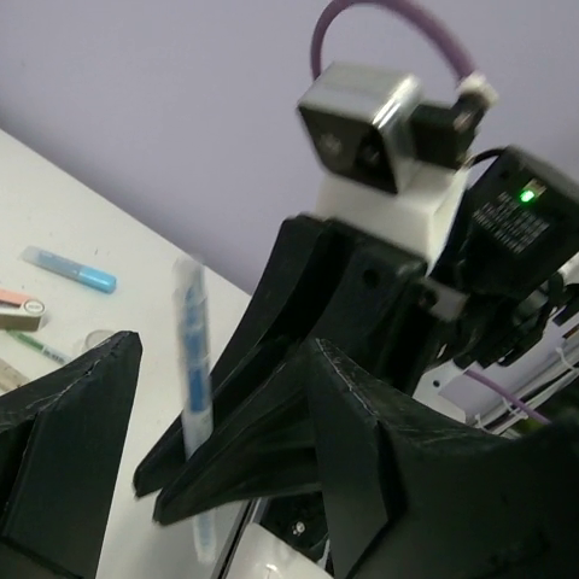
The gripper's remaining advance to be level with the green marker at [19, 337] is 0.20 meters.
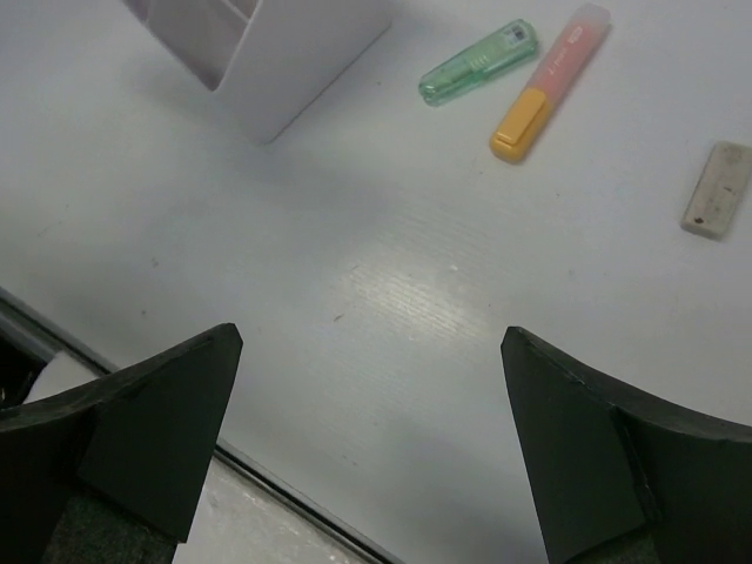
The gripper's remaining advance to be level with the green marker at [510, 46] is 0.24 meters.
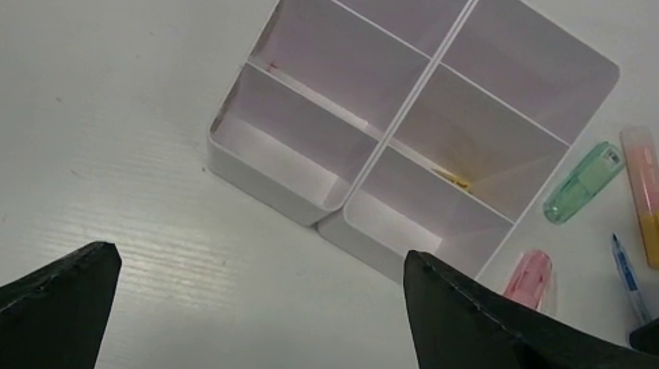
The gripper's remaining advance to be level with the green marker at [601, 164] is 0.21 meters.
